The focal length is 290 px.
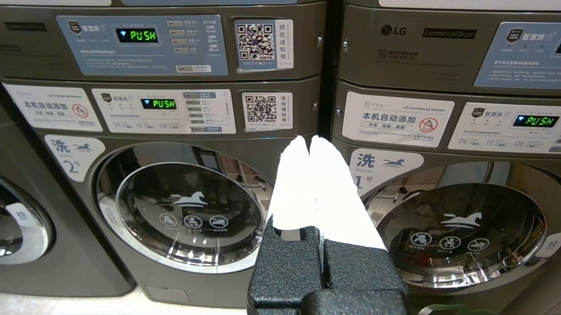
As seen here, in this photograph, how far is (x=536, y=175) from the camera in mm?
611

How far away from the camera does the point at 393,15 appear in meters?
0.452

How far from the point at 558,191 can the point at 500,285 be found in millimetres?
377

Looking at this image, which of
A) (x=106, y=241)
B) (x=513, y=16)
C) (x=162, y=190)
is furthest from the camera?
(x=106, y=241)

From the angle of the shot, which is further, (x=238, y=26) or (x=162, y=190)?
(x=162, y=190)

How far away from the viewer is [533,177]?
0.615m

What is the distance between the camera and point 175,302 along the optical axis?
3.931 ft

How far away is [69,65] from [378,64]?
0.569 m

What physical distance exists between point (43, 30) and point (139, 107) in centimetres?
19.6

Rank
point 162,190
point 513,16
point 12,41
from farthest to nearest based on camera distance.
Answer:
1. point 162,190
2. point 12,41
3. point 513,16

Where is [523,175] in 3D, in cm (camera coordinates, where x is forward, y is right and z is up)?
(61.4, 51.8, -3.8)

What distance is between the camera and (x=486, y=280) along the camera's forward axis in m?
0.837

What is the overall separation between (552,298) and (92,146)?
4.546 ft

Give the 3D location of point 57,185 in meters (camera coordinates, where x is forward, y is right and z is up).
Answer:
(0.856, -0.649, -0.082)

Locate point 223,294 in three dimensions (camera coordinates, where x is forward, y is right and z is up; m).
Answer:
(1.115, -0.218, -0.522)

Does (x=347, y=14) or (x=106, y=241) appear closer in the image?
(x=347, y=14)

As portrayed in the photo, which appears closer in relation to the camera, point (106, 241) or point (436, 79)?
point (436, 79)

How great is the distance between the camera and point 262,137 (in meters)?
0.650

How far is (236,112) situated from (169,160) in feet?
0.751

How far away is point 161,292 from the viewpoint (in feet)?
3.795

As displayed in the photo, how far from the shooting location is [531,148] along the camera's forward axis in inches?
22.28

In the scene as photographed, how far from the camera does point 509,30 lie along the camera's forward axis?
1.432 ft

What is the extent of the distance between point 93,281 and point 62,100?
871mm
